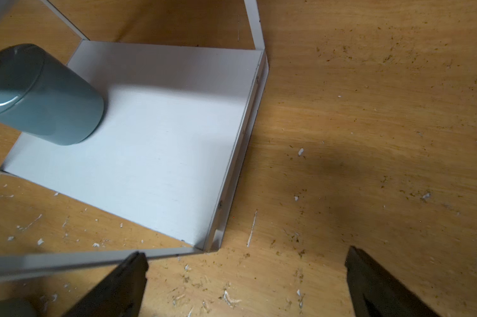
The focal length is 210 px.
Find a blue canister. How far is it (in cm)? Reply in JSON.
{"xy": [25, 89], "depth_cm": 18.2}
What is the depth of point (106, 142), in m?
0.240
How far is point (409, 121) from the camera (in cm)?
20.7
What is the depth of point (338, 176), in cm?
20.4
